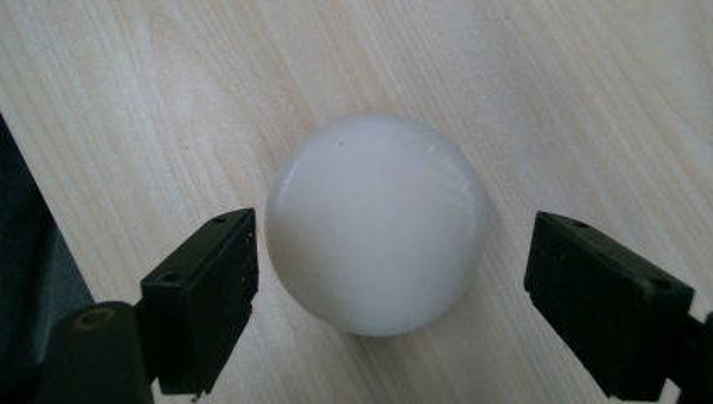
The z-distance from the camera to the point at 708,165 is 5.5 in.
The distance of the point at 130,110 from the point at 209,248 is about 3.8 in.
Between the point at 209,248 and the point at 496,113, the object deeper in the scene is the point at 496,113.
From the point at 205,116 to the point at 473,206 it is 4.0 in.
The camera is separated from the point at 205,116 by 5.5 in.
